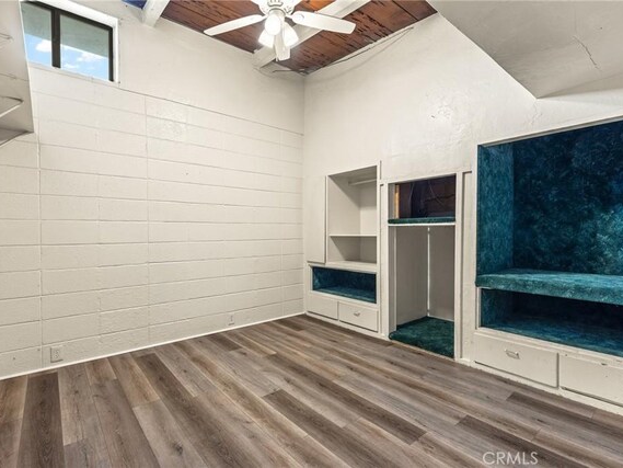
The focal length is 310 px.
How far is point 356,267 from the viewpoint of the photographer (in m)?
3.72

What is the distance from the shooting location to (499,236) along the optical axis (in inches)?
115

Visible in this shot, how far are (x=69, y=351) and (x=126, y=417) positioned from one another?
4.14 feet

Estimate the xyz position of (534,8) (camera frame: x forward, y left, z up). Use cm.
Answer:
(143, -102, 103)

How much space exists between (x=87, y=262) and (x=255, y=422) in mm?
2177

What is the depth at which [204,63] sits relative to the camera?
11.7 ft

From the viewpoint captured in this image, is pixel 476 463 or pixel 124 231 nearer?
pixel 476 463

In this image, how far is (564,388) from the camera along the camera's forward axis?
2238mm

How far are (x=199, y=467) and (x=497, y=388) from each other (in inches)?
84.3

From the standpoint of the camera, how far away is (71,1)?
278 centimetres

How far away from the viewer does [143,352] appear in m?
3.06

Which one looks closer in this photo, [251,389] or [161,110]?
[251,389]

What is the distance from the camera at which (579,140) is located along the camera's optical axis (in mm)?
2796

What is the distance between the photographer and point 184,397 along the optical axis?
223cm

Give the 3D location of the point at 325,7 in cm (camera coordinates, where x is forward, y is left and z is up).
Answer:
(301, -13, 221)

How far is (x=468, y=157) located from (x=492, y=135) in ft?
0.81

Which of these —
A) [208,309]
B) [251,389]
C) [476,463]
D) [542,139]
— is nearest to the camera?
[476,463]

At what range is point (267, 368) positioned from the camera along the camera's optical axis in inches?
107

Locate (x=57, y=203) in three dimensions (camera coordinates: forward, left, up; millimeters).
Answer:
(2697, 2276, 274)

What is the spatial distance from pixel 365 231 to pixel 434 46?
232cm

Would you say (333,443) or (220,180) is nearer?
(333,443)

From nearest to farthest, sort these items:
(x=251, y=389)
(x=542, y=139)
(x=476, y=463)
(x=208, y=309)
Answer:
1. (x=476, y=463)
2. (x=251, y=389)
3. (x=542, y=139)
4. (x=208, y=309)

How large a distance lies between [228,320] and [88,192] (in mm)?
2045
